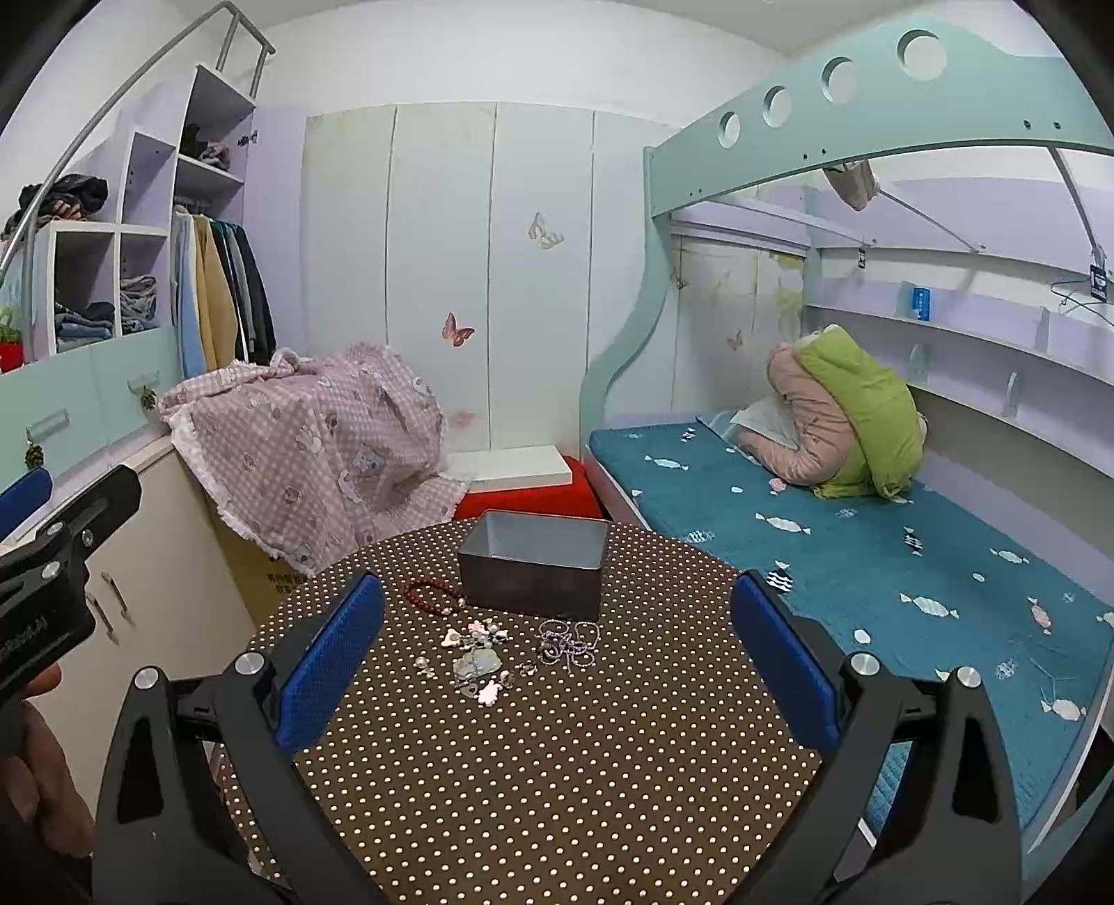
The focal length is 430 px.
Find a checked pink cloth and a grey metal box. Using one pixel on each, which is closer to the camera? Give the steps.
Checked pink cloth: at (314, 446), depth ~ 85.4 cm
Grey metal box: at (535, 573), depth ~ 39.1 cm
Comparison: 39.1 < 85.4
Closer to the camera: grey metal box
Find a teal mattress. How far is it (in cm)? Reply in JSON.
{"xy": [836, 557], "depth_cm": 90.0}
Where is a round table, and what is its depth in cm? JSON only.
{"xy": [558, 752], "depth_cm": 26.0}
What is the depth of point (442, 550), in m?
0.522
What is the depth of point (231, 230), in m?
1.004
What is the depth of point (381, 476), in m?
1.142
